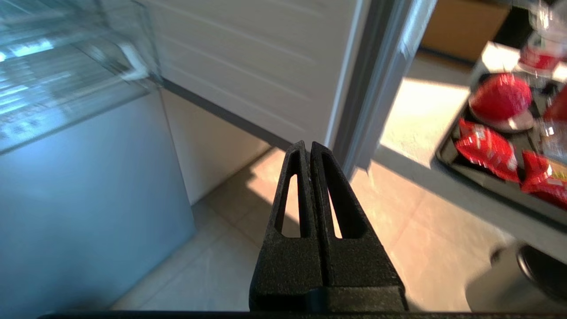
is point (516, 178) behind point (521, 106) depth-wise no
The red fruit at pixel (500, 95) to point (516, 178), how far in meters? 0.166
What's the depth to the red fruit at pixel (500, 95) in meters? 0.467
